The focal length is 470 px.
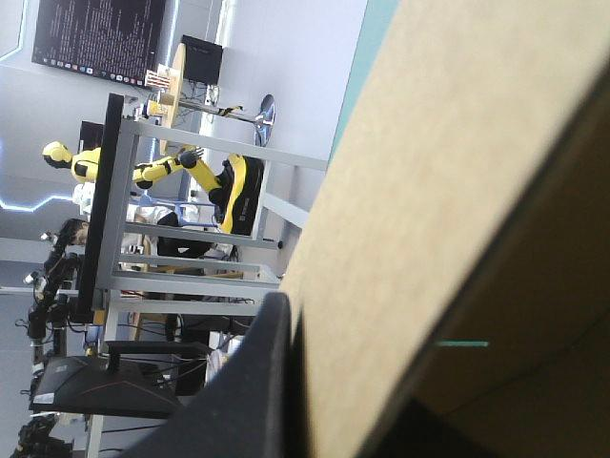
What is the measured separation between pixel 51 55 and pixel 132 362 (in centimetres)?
348.1

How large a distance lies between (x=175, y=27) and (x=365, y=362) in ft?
16.47

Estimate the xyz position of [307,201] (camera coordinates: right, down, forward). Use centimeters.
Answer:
(2.7, -2.0, 215.3)

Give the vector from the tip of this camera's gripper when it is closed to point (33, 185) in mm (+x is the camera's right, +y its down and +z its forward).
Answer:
(-2457, -221, 4254)

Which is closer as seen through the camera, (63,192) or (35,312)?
(35,312)

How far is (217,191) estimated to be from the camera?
9.876ft

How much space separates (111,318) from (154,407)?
36.40 inches

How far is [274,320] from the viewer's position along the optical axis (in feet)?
0.33

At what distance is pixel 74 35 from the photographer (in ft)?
14.30

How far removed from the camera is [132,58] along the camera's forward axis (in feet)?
14.85

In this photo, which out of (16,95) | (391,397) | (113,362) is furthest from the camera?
(16,95)

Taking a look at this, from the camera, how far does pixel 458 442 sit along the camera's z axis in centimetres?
6.2

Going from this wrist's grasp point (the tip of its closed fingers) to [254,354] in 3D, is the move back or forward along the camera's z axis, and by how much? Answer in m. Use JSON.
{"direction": "back", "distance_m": 0.033}

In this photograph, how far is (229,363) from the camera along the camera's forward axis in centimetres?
8.5

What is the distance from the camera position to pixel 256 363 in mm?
84

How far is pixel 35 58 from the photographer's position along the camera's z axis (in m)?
4.29

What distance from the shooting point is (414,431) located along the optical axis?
0.208 feet

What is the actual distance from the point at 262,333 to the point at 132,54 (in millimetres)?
4931

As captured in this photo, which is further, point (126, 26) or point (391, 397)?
point (126, 26)

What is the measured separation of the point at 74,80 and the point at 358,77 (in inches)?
178.60

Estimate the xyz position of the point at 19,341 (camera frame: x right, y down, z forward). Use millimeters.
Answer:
(-1923, 922, 3253)

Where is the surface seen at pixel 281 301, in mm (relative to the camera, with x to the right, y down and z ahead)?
(-5, 22, 111)

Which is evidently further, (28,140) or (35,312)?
(28,140)

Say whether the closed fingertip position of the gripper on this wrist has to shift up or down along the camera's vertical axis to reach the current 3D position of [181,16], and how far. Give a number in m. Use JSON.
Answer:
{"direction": "up", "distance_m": 1.865}

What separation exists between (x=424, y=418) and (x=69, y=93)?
16.252 feet

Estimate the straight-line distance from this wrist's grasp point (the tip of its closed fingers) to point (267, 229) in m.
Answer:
2.59

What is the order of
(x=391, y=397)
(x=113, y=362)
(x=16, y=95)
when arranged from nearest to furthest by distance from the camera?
(x=391, y=397)
(x=113, y=362)
(x=16, y=95)
